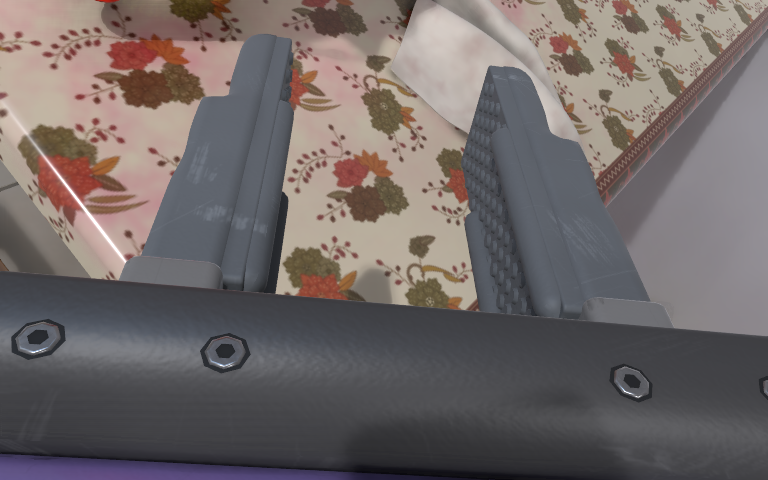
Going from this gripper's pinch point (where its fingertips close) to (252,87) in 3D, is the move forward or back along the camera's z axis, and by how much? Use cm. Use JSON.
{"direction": "back", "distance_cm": 3.1}

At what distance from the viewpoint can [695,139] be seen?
2.985 ft

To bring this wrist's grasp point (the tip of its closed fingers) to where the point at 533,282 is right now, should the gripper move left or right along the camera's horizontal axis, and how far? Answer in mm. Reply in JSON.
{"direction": "right", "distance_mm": 23}

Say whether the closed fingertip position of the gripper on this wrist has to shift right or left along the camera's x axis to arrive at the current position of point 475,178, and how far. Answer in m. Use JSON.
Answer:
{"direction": "right", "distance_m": 0.021}

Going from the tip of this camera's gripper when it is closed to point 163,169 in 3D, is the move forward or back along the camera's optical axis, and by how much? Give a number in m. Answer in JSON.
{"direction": "forward", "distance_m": 0.107}

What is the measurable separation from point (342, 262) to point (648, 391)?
8.71 inches

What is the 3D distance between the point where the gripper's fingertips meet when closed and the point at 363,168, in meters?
0.16

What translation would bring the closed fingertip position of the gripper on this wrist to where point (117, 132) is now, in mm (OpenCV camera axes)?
(-110, -11, 104)

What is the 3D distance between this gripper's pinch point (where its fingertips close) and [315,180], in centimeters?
14.7

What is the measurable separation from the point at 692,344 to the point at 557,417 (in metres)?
0.02

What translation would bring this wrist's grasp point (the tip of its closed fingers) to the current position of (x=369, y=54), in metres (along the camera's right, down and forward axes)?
(-0.008, -0.072, 0.198)

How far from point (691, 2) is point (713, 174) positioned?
0.39 m

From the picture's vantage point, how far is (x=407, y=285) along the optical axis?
0.968 feet

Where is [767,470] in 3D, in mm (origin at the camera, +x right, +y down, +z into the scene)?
(38, 23, 61)

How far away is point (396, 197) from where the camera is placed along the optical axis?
1.031 feet

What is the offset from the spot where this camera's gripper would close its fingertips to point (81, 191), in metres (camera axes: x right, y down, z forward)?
(-0.116, 0.014, 0.087)

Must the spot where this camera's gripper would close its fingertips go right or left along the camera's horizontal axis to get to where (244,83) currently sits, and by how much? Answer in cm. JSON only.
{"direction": "left", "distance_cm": 2.7}

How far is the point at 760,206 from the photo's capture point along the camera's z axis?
0.89 m

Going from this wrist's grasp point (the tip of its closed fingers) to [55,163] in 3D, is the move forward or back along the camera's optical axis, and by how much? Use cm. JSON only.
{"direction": "forward", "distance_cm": 8.7}

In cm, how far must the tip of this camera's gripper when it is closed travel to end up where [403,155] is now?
17.9
